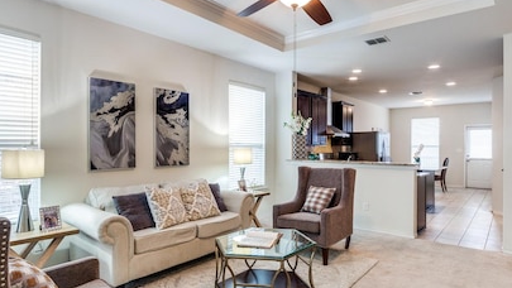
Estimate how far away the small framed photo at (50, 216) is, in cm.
272.9
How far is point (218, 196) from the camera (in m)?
4.043
